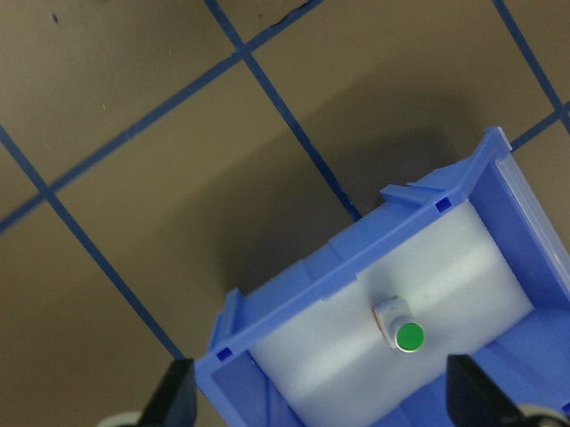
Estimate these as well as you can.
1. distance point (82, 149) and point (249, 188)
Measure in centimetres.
16.8cm.
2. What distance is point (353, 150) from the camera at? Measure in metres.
0.419m.
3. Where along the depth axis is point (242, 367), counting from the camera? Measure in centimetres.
37.6cm.
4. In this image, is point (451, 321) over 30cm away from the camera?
Yes.
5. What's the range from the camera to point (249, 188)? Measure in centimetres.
41.7cm.
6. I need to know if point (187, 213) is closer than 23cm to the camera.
No.
